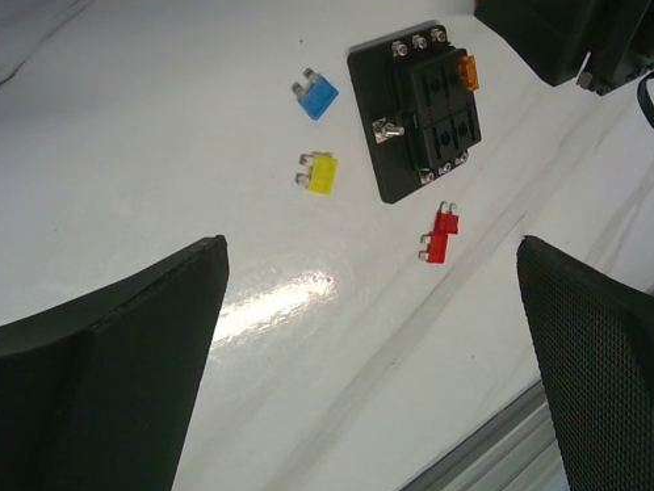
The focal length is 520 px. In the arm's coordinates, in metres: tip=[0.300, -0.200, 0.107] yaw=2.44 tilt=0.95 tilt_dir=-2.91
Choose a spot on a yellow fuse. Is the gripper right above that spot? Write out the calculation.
Yellow fuse: pixel (321, 164)
Where the gripper would land: (211, 193)
Offset right in the image ≈ 0.056 m
Offset up in the image ≈ 0.008 m
Image right, in the arm's axes = (cos(yaw), sin(yaw)) = (cos(2.44), sin(2.44)) = (-0.764, 0.645)
Image up, in the arm's axes = (-sin(yaw), cos(yaw)) = (-0.645, -0.764)
Move = offset right × image right + offset up × image up = 0.056 × (-0.764, 0.645) + 0.008 × (-0.645, -0.764) = (-0.048, 0.030) m
New position = tip + move = (0.300, -0.200) + (-0.048, 0.030) = (0.252, -0.170) m
Length of the move = √((-0.048)² + 0.030²) = 0.057 m
Lined up (within 0.02 m)? 0.057 ≥ 0.02, so no
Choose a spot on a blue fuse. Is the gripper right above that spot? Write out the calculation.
Blue fuse: pixel (317, 96)
Where the gripper would land: (211, 193)
Offset right in the image ≈ 0.054 m
Offset up in the image ≈ 0.042 m
Image right, in the arm's axes = (cos(yaw), sin(yaw)) = (cos(2.44), sin(2.44)) = (-0.764, 0.645)
Image up, in the arm's axes = (-sin(yaw), cos(yaw)) = (-0.645, -0.764)
Move = offset right × image right + offset up × image up = 0.054 × (-0.764, 0.645) + 0.042 × (-0.645, -0.764) = (-0.068, 0.003) m
New position = tip + move = (0.300, -0.200) + (-0.068, 0.003) = (0.232, -0.197) m
Length of the move = √((-0.068)² + 0.003²) = 0.068 m
Lined up (within 0.02 m)? 0.068 ≥ 0.02, so no
